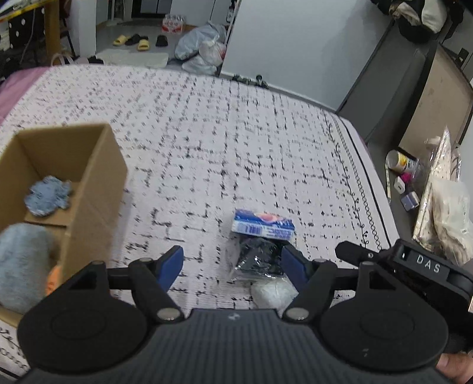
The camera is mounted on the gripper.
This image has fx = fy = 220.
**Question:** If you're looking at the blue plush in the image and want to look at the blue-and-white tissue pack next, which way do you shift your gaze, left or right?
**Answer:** right

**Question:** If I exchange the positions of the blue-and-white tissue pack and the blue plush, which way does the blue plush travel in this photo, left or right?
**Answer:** right

